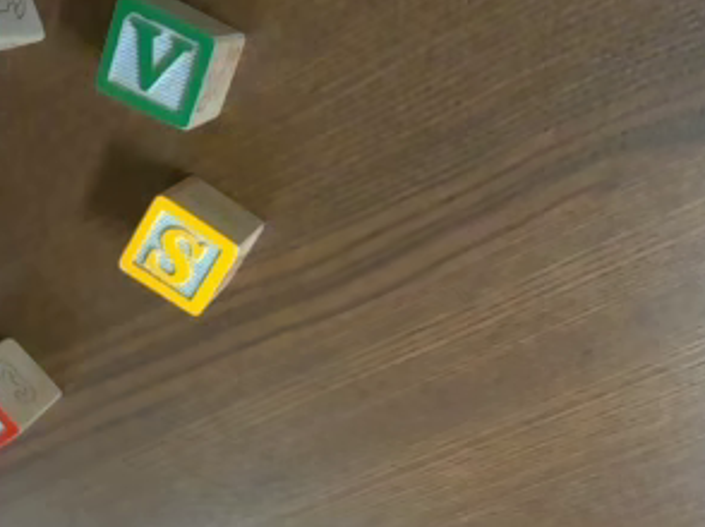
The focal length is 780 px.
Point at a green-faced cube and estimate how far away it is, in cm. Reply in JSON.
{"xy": [171, 49], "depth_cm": 22.5}
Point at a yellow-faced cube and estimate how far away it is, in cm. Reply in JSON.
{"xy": [197, 231], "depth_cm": 24.7}
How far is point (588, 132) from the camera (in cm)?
26.0
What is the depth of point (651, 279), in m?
0.28
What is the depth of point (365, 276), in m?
0.28
